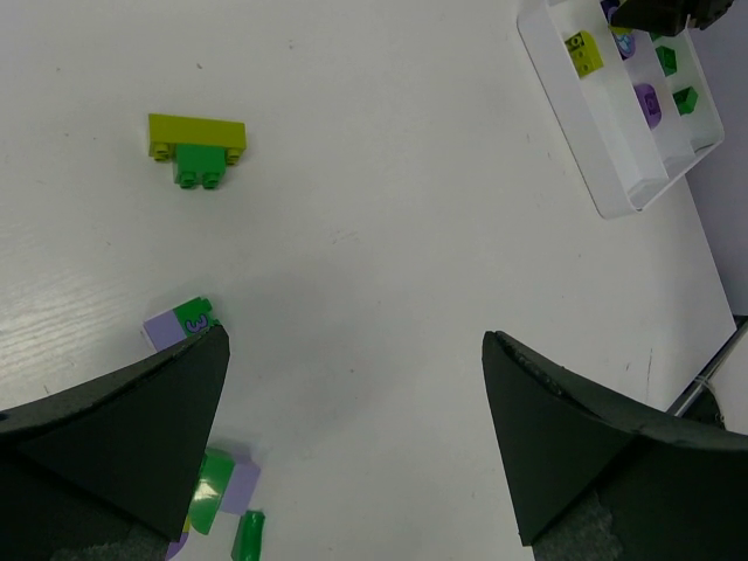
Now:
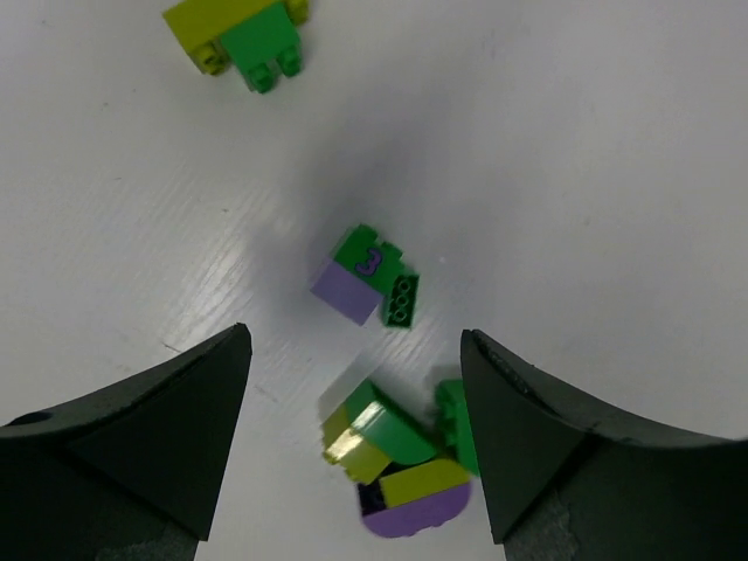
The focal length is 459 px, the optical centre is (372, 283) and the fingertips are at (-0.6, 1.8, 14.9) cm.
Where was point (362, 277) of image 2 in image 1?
[186, 331]
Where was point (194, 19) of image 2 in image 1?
[167, 128]
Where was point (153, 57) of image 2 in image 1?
[121, 129]
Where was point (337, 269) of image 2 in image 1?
[171, 317]
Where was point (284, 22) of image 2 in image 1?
[221, 159]
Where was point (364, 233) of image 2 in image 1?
[203, 303]
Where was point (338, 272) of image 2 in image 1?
[171, 319]
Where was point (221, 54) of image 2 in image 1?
[170, 153]
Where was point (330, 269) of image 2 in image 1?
[165, 315]
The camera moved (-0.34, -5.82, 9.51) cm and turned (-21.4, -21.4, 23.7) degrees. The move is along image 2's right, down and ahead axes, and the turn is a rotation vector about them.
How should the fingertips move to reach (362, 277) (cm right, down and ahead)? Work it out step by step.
In image 1: (186, 331)
Lens distortion: small
Corrected for the turn = (186, 331) rotated by (21.4, 21.4, -23.7) degrees = (361, 195)
Disparity in y = 195 - 277 = -82 px
Pixels from centre = 195 - 283 = -88 px
Depth = (focal length × move down - pixels from centre × move ahead) / disparity = (459 × (-5.82) - (-88) × 9.51) / (-82) = (-2671.38 - (-836.88)) / (-82) = -1834.5 / (-82) = 22.4 cm
Right of the camera = (x - centre x) × depth / focal length = (362 - 372) × 22.4 / 459 = -0.5 cm
Down from the camera = (y - centre y) × depth / focal length = (277 - 283) × 22.4 / 459 = -0.3 cm
From the fingertips = (right, down, depth) - fingertips = (-0.5, -0.3, 22.4) - (-0.6, 1.8, 14.9) = (0.1, -2.1, 7.5) cm
Between the fingers? no
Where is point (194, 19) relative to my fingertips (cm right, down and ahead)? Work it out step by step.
In image 1: (167, 128)
Lens distortion: small
Corrected for the turn = (167, 128) rotated by (21.4, 21.4, -23.7) degrees = (248, 13)
Disparity in x = 248 - 194 = 54 px
Pixels from centre = 248 - 372 = -124 px
Depth = (focal length × move right - pixels from centre × move ahead) / disparity = (459 × (-0.34) - (-124) × 9.51) / 54 = (-156.06 - (-1179.24)) / 54 = 1023.18 / 54 = 18.9 cm
Right of the camera = (x - centre x) × depth / focal length = (194 - 372) × 18.9 / 459 = -7.3 cm
Down from the camera = (y - centre y) × depth / focal length = (19 - 283) × 18.9 / 459 = -10.9 cm
From the fingertips = (right, down, depth) - fingertips = (-7.3, -10.9, 18.9) - (-0.6, 1.8, 14.9) = (-6.7, -12.7, 4.0) cm
Between the fingers? no
